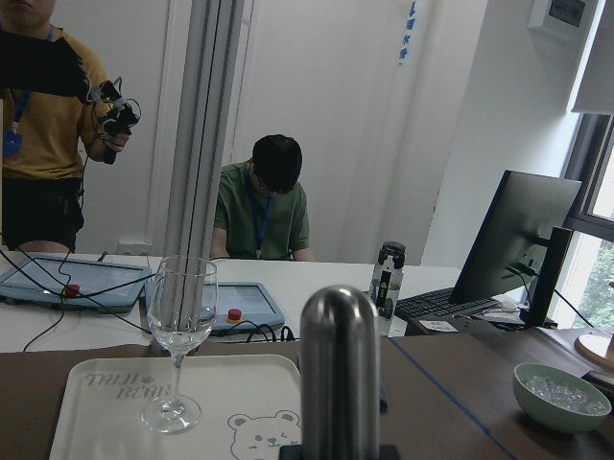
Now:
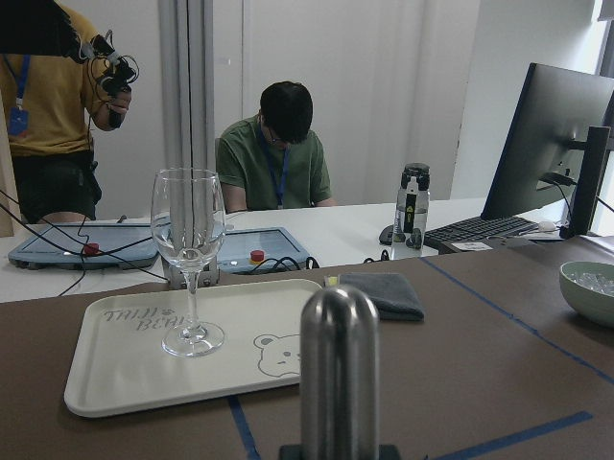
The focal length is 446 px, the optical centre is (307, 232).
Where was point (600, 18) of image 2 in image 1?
[573, 110]
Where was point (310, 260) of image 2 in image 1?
[285, 329]
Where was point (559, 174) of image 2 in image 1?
[523, 264]
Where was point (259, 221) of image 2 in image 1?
[238, 273]
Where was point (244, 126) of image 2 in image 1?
[233, 171]
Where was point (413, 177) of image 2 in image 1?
[390, 256]
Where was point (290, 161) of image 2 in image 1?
[273, 208]
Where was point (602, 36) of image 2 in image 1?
[575, 126]
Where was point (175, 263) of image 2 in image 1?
[163, 344]
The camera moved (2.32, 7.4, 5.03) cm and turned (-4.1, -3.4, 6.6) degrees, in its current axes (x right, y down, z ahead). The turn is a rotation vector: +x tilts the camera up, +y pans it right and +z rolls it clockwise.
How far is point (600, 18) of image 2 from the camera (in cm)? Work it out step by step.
Same point in image 1: (573, 110)
Lens distortion: small
Without the rotation = (573, 110) rotated by (4.1, 3.4, -6.6) degrees = (599, 36)
Disparity in y = 36 − 18 = 18 px
Pixels from centre = 36 − 232 = -196 px
Depth = (focal length × move down − pixels from centre × move ahead) / disparity = (446 × 7.4 − (-196) × 5.03) / 18 = (3300.4 − (-985.88)) / 18 = 4286.28 / 18 = 238.1 cm
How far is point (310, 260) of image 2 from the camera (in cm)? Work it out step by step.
Same point in image 1: (285, 329)
Lens distortion: small
Without the rotation = (285, 329) rotated by (4.1, 3.4, -6.6) degrees = (321, 296)
Disparity in y = 296 − 260 = 36 px
Pixels from centre = 296 − 232 = 64 px
Depth = (focal length × move down − pixels from centre × move ahead) / disparity = (446 × 7.4 − 64 × 5.03) / 36 = (3300.4 − 321.92) / 36 = 2978.48 / 36 = 82.7 cm
